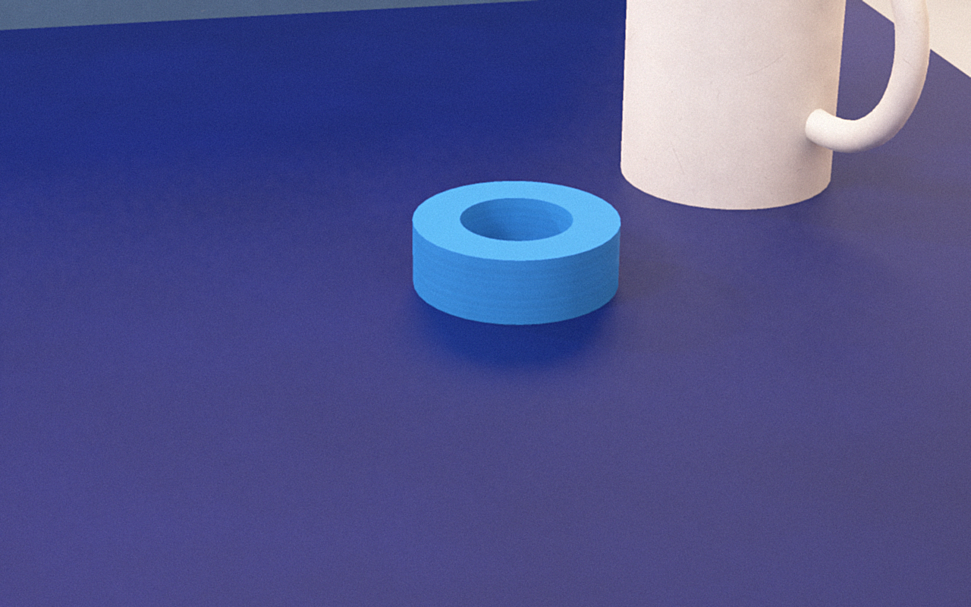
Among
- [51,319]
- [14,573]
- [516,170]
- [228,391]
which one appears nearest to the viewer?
[14,573]

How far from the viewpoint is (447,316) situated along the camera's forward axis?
530 millimetres

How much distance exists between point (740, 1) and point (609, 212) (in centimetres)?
8.0

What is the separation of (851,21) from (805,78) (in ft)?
0.69

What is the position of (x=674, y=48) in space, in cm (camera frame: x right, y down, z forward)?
(5.7, -7.8, 58.7)

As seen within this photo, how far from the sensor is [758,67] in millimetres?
582

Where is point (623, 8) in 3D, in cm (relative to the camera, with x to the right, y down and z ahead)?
(5.7, -12.2, 80.2)

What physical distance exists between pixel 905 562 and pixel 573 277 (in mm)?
140

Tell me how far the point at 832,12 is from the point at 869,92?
0.403 feet

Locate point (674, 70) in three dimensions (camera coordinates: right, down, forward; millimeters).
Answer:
(58, -71, 590)

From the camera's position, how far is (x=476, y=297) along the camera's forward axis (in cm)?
52.4

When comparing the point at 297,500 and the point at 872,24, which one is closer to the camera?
the point at 297,500

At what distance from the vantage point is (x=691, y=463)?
456 mm

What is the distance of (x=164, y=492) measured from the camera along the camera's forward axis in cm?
44.3

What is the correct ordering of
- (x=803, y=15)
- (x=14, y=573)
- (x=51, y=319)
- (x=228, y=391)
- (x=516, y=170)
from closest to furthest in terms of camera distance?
(x=14, y=573)
(x=228, y=391)
(x=51, y=319)
(x=803, y=15)
(x=516, y=170)

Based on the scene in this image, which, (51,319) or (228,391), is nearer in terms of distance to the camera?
(228,391)

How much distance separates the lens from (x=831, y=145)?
1.944 feet

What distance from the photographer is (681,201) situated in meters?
0.60

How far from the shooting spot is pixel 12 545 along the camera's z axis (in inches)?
16.62

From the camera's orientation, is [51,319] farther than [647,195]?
No

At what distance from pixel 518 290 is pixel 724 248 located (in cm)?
8.3

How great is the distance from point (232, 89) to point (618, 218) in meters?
0.21

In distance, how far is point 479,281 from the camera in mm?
522
